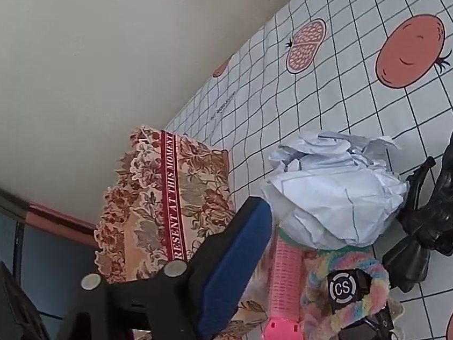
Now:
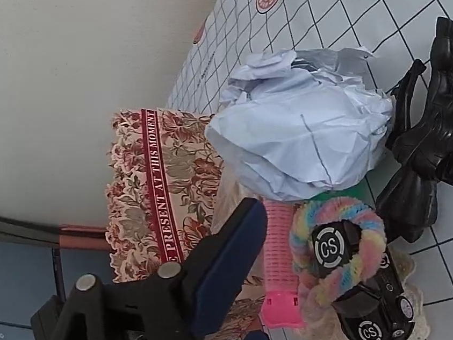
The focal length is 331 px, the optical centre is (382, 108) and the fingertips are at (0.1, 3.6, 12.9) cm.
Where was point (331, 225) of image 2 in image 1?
[346, 271]
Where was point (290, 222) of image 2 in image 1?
[301, 263]
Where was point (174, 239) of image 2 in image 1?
[183, 257]
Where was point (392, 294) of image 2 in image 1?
[386, 328]
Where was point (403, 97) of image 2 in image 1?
[415, 184]
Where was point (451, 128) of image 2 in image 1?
[449, 213]
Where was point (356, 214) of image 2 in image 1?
[369, 266]
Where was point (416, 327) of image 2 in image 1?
out of view
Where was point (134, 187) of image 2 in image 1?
[150, 202]
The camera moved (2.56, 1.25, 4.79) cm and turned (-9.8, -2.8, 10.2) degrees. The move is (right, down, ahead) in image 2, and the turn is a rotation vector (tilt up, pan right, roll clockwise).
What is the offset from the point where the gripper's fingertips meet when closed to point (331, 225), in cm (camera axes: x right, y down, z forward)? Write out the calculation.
Same point in image 1: (346, 271)
Lens distortion: large, but it has little effect on this depth
With the camera's turn undone = (346, 271) rotated by (9.8, 2.8, -10.2) degrees = (387, 208)
Shift in x = 387 - 331 = 56 px
Pixels from centre = 387 - 382 = 5 px
Depth = (focal length × move right - pixels from centre × move ahead) / shift = (331 × 2.56 - 5 × 4.79) / 56 = (847.36 - 23.95) / 56 = 823.41 / 56 = 14.7 cm
Right of the camera ≈ -2.4 cm
Down from the camera ≈ 5.5 cm
Offset = (right, down, depth) - fingertips = (-2.4, 5.5, 14.7) - (0.1, 3.6, 12.9) = (-2.5, 1.9, 1.8) cm
Would the fingertips close on that exact spot? no
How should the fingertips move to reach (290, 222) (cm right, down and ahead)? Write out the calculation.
Same point in image 1: (301, 263)
Lens distortion: large, but it has little effect on this depth
With the camera's turn undone = (301, 263) rotated by (9.8, 2.8, -10.2) degrees = (344, 207)
Shift in x = 344 - 290 = 54 px
Pixels from centre = 344 - 382 = -38 px
Depth = (focal length × move right - pixels from centre × move ahead) / shift = (331 × 2.56 - (-38) × 4.79) / 54 = (847.36 - (-182.02)) / 54 = 1029.38 / 54 = 19.1 cm
Right of the camera ≈ -5.7 cm
Down from the camera ≈ 7.0 cm
Offset = (right, down, depth) - fingertips = (-5.7, 7.0, 19.1) - (0.1, 3.6, 12.9) = (-5.8, 3.4, 6.2) cm
Would the fingertips close on that exact spot? no
